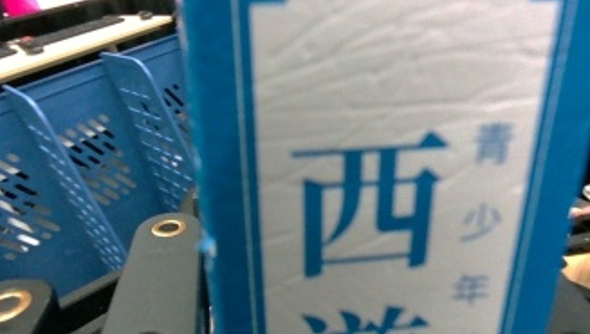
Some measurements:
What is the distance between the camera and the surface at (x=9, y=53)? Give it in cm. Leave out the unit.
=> 150.0
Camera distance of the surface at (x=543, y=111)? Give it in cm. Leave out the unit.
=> 4.2
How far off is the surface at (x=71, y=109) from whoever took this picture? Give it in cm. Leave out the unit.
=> 34.1
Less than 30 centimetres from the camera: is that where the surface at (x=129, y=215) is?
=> No.
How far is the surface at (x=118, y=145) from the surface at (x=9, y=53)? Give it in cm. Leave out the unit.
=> 152.8
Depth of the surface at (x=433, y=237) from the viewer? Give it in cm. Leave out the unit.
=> 4.6
